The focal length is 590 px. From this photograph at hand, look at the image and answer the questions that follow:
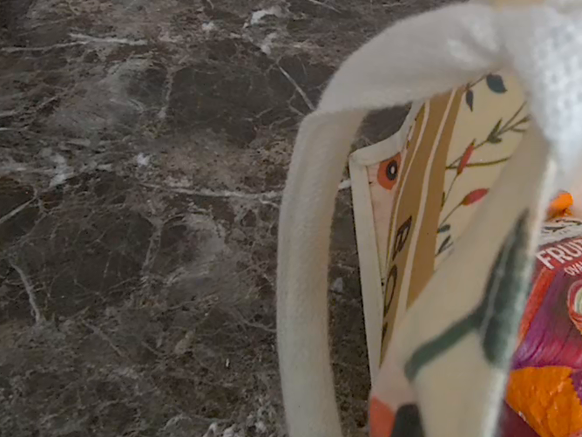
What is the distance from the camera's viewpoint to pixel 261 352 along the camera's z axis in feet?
1.12

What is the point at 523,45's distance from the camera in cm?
7.3

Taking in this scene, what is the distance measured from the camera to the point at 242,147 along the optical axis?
390mm

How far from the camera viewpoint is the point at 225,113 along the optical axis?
40.0cm

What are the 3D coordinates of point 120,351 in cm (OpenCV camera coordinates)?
(-7.9, 5.8, 34.4)

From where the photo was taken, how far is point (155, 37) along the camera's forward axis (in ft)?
1.39

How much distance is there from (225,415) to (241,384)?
1.5cm

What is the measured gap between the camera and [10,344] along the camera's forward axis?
1.134ft

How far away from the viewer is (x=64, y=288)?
0.36 m

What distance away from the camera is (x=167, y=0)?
43.7 cm

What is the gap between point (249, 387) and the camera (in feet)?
1.10

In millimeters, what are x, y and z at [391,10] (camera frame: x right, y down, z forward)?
(78, -152, 439)

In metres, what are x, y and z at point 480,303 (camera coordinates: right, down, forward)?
(0.024, 0.010, 0.072)
